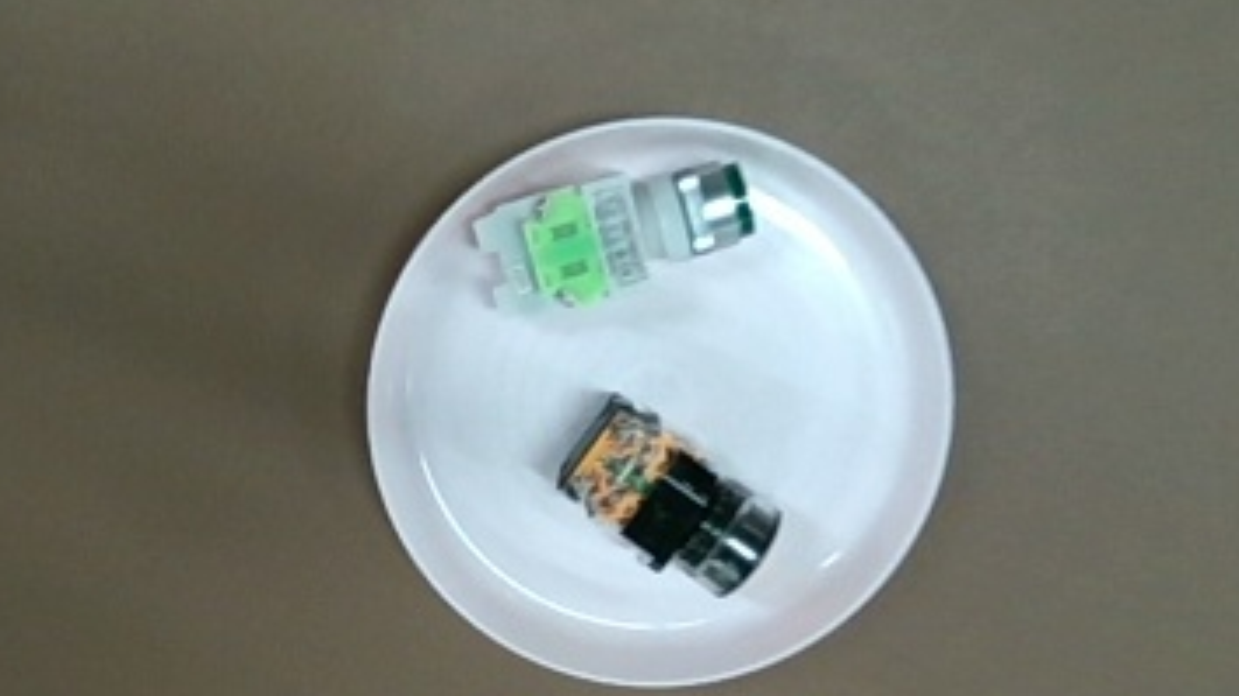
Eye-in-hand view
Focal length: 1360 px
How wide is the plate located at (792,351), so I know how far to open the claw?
About 0.185m.
